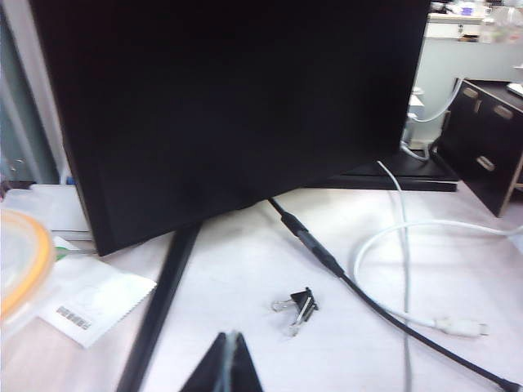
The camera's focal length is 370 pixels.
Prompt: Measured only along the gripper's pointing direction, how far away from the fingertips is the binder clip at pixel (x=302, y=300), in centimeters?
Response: 15.6 centimeters

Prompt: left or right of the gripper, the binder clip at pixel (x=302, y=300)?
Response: Right

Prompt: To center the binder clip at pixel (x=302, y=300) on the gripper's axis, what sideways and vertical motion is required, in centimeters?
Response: 3.5 centimeters right; 13.7 centimeters down

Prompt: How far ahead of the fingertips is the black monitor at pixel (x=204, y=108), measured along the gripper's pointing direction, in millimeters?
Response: 219 millimeters

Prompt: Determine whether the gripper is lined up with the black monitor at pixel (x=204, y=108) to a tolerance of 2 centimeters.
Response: No

